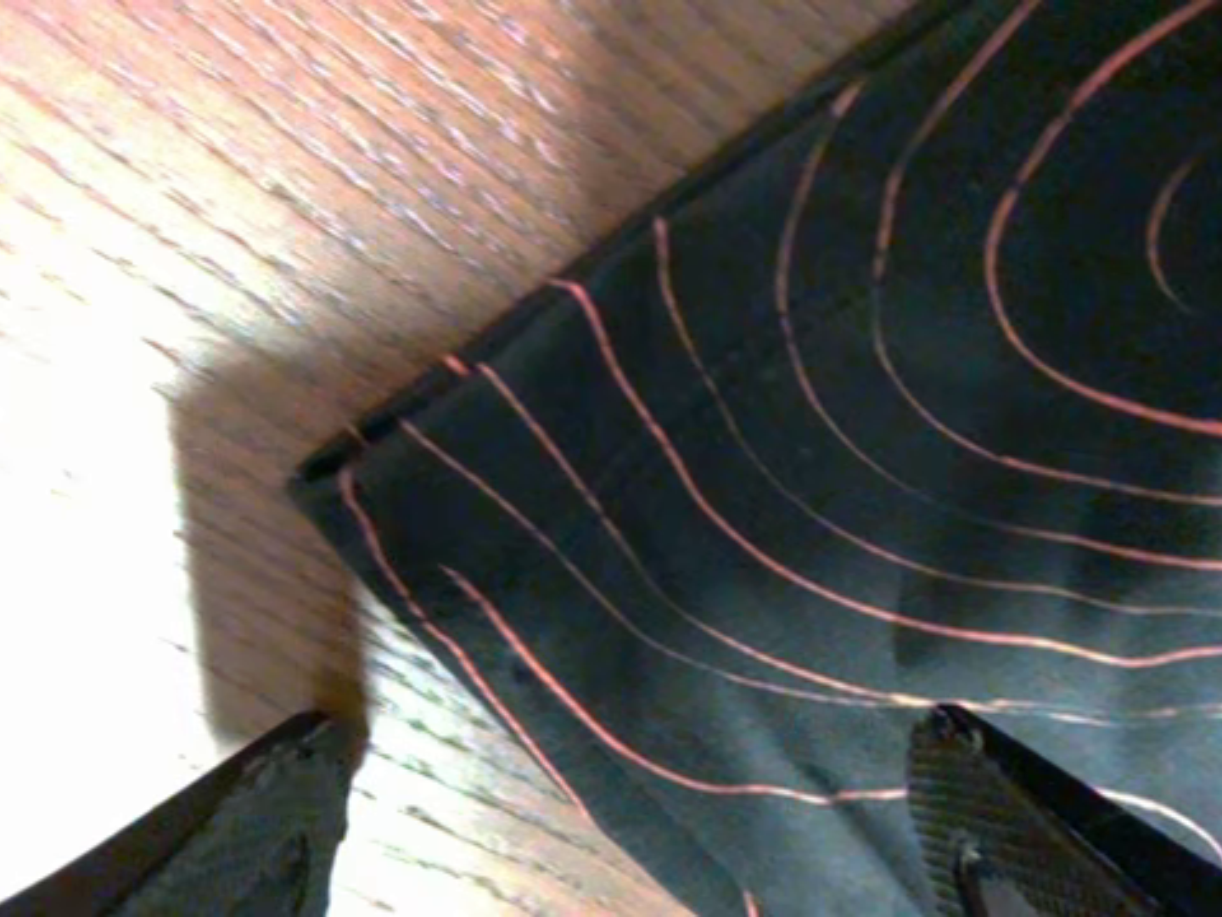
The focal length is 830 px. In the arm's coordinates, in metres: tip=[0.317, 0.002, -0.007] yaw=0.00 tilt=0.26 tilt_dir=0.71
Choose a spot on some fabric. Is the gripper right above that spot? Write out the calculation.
Fabric: pixel (945, 429)
Where the gripper would land: (608, 718)
Gap right in the picture ~ 0.039 m
Gap up in the picture ~ 0.035 m
Picture right, in the arm's axes = (cos(yaw), sin(yaw)) = (cos(0.00), sin(0.00)) = (1.000, 0.000)
Picture up, in the arm's axes = (-sin(yaw), cos(yaw)) = (0.000, 1.000)
Move = gap right * picture right + gap up * picture up = 0.039 * (1.000, 0.000) + 0.035 * (0.000, 1.000) = (0.039, 0.035) m
Goal = tip + move = (0.317, 0.002) + (0.039, 0.035) = (0.356, 0.037) m
Distance to move = sqrt(0.039**2 + 0.035**2) = 0.052 m
Lined up (within 0.02 m)? 0.052 >= 0.02, so no
